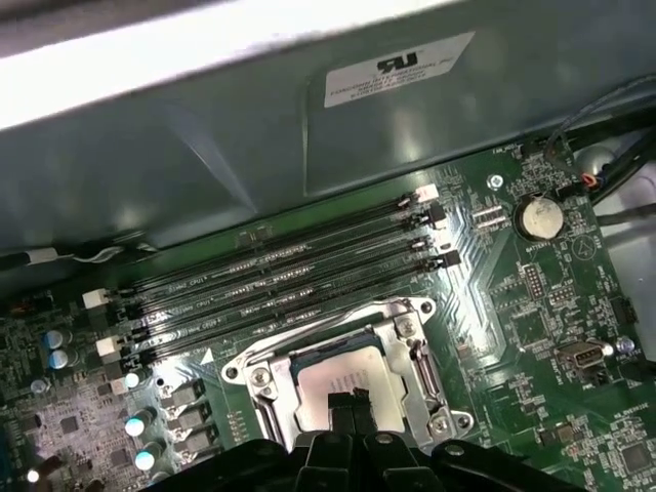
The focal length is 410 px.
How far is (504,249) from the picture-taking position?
19.5cm

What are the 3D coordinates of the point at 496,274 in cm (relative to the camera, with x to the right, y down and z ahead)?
(8.2, 1.1, 19.4)

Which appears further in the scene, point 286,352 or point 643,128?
point 643,128

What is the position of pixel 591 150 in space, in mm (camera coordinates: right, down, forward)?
(143, -54, 216)

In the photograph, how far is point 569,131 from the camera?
21.5 centimetres

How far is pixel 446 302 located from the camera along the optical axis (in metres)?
0.192

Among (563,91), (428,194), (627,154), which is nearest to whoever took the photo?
(563,91)

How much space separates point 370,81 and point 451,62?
0.019m

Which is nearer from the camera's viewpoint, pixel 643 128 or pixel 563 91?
pixel 563 91

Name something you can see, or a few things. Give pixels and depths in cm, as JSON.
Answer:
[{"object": "cpu", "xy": [354, 374], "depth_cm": 17.9}]

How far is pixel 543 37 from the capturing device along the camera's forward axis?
89 mm

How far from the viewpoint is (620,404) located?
19.3 centimetres

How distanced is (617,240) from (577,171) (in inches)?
1.92

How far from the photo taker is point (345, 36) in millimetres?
44

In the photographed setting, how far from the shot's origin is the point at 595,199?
0.210 metres

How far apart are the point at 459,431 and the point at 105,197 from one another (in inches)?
6.85

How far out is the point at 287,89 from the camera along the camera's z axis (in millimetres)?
75

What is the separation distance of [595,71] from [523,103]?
22mm
